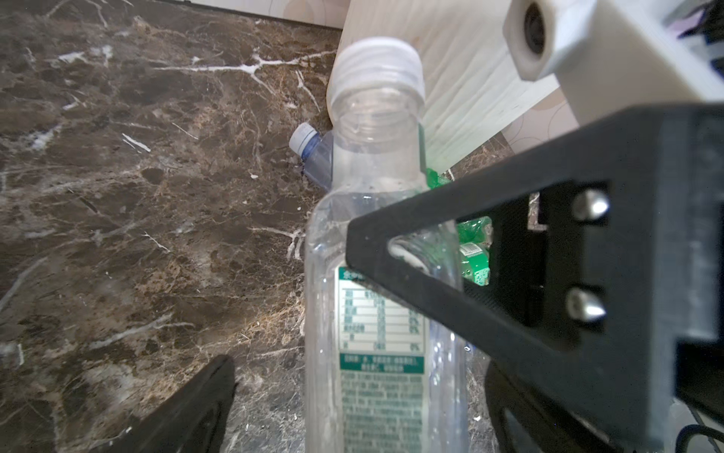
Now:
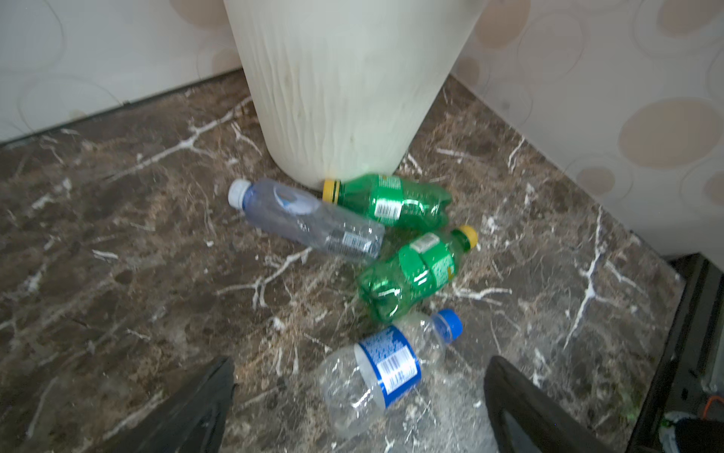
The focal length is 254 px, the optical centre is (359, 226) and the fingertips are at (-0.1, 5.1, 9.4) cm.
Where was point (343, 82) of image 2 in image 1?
[472, 66]
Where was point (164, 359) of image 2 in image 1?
[182, 279]
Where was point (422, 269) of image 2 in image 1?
[468, 271]
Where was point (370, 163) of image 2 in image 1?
[434, 157]
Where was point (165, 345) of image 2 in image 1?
[186, 265]
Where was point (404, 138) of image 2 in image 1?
[470, 146]
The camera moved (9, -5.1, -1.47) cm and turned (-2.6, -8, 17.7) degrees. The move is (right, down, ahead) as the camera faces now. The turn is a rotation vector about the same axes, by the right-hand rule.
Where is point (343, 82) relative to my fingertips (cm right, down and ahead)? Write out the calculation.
Match in image 1: (472, 66)
Lens distortion: small
Corrected for the turn = (472, 66) rotated by (2.6, 8, -17.7) degrees = (458, 3)
Parallax in x = 458 - 343 = 115 px
Pixels from centre = 458 - 359 = 99 px
Depth = (focal length * move right - pixels from centre * move ahead) / parallax = (254 * 9 - 99 * (-1.47)) / 115 = (2286 - (-145.53)) / 115 = 2431.53 / 115 = 21.1 cm
Right of the camera ~ -1.3 cm
Down from the camera ~ -11.2 cm
From the fingertips = (right, down, depth) - fingertips = (-1.3, -11.2, 21.1) - (-0.1, 5.1, 9.4) = (-1.2, -16.3, 11.7) cm
Between the fingers? no
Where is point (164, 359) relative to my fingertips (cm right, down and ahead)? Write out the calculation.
Match in image 1: (182, 279)
Lens distortion: small
Corrected for the turn = (182, 279) rotated by (2.6, 8, -17.7) degrees = (251, 305)
Parallax in x = 251 - 164 = 87 px
Pixels from centre = 251 - 359 = -108 px
Depth = (focal length * move right - pixels from centre * move ahead) / parallax = (254 * 9 - (-108) * (-1.47)) / 87 = (2286 - 158.76) / 87 = 2127.24 / 87 = 24.5 cm
Right of the camera ~ -18.8 cm
Down from the camera ~ 12.0 cm
From the fingertips = (right, down, depth) - fingertips = (-18.8, 12.0, 24.5) - (-0.1, 5.1, 9.4) = (-18.7, 6.9, 15.1) cm
Between the fingers? no
